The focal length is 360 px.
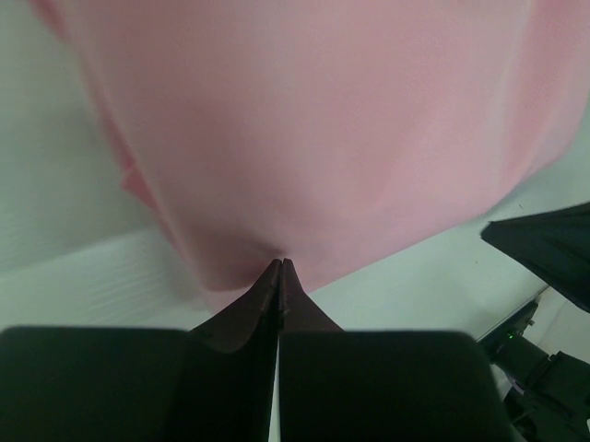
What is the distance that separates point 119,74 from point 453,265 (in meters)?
0.32

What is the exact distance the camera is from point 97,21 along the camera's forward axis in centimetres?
9.6

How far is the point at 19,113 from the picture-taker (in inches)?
4.11

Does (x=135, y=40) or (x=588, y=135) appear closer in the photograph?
(x=135, y=40)

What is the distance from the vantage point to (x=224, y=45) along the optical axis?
0.360 ft

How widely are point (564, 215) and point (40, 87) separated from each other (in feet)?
0.91

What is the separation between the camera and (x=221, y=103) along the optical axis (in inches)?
4.68

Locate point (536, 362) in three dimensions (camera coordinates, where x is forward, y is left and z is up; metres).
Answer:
(0.523, -0.353, -0.202)

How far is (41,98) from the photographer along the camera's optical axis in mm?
106

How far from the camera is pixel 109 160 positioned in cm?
12.4

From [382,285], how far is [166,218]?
0.19m

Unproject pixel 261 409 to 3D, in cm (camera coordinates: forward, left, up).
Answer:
(6.7, 0.6, -3.5)

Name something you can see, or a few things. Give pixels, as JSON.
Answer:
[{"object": "pink cloth", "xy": [313, 120]}]

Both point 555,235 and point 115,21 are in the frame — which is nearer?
point 115,21

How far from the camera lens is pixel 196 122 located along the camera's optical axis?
12.0 cm

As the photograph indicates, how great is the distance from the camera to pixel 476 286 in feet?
1.34

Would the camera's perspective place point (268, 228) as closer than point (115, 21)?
No

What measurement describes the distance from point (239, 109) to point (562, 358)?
2.002ft
